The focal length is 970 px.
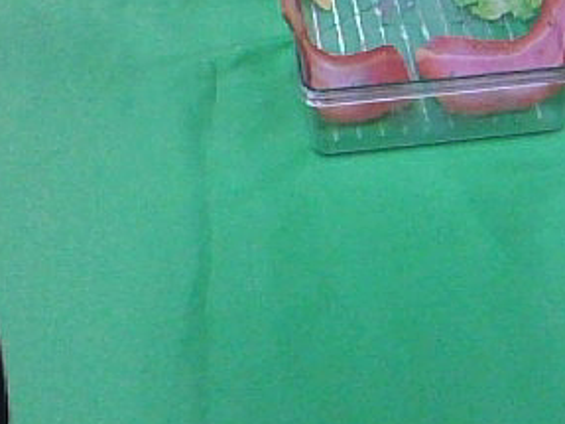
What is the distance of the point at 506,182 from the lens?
0.436 metres

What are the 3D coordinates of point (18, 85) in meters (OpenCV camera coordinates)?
(-0.125, -0.061, 0.478)

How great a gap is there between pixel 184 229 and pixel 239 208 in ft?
0.083

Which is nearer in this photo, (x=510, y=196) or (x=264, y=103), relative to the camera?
(x=510, y=196)

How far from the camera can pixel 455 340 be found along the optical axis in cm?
39.5

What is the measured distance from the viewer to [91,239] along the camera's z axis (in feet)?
1.405

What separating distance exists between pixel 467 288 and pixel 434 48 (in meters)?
0.118

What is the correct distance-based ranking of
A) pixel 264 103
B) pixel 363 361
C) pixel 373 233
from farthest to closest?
pixel 264 103, pixel 373 233, pixel 363 361

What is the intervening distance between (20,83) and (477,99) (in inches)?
8.59

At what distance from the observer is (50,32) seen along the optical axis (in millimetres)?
497

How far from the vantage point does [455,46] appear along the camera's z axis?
447mm

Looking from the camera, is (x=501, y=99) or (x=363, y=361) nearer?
(x=363, y=361)

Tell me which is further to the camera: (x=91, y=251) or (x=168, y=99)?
(x=168, y=99)

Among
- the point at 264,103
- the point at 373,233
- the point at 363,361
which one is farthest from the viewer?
the point at 264,103

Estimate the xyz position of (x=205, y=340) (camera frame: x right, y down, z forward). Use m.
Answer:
(-0.030, 0.050, 0.400)

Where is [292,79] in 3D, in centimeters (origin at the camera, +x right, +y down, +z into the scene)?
(0.5, -6.5, 47.5)

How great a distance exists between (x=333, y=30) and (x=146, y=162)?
0.389ft

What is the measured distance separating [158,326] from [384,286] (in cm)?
9.3

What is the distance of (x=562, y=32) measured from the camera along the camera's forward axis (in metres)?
0.431

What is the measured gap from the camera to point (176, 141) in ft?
1.496

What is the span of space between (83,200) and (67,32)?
10.4 centimetres

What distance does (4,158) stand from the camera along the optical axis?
17.86 inches

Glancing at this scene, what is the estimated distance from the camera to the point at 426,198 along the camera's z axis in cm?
43.3
